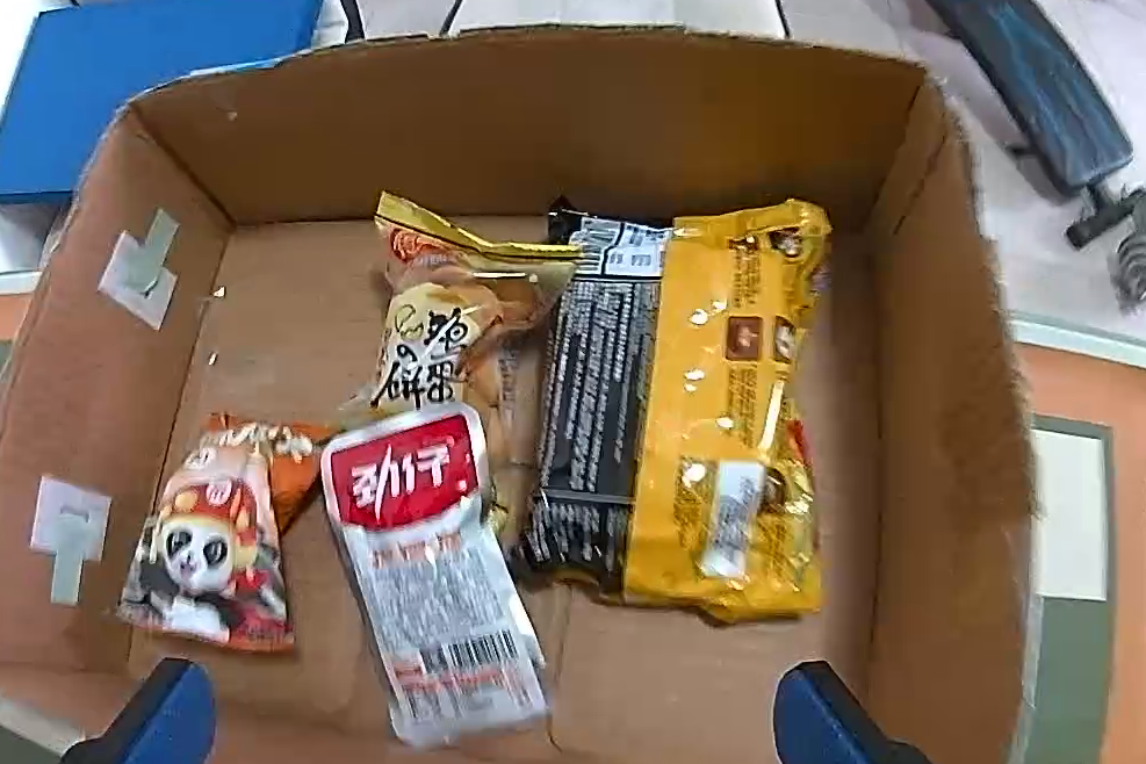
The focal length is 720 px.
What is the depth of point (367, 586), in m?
0.28
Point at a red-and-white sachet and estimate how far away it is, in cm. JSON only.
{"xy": [434, 573], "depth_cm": 27.3}
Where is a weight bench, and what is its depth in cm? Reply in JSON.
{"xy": [997, 13], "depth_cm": 97.2}
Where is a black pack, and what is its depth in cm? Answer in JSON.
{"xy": [591, 396], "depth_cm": 26.5}
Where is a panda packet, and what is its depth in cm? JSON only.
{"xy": [220, 549], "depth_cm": 26.5}
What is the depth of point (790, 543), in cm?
24.2
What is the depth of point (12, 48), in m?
0.71
